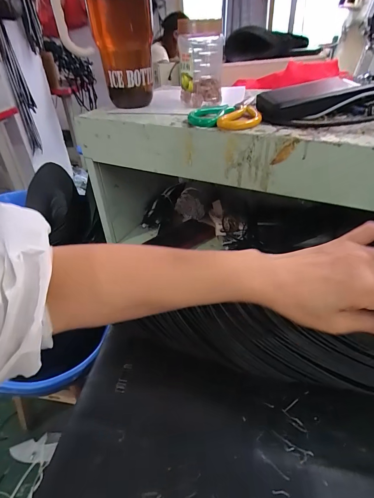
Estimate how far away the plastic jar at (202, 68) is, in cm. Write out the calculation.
Edge pixels: (198, 19), (198, 107)
Physical size across the view ≈ 15.0 cm
Apparent size = 107 − 19 = 88 px
Focal length ≈ 300 px
Depth = focal length × physical size / apparent size = 300 × 15.0 / 88 = 51.1 cm
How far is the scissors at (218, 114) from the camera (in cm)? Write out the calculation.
Edge pixels: (188, 125), (257, 110)
Physical size across the view ≈ 10.6 cm
Apparent size = √((257 − 188)² + (125 − 110)²) = 71 px
Depth = focal length × physical size / apparent size = 300 × 10.6 / 71 = 44.8 cm
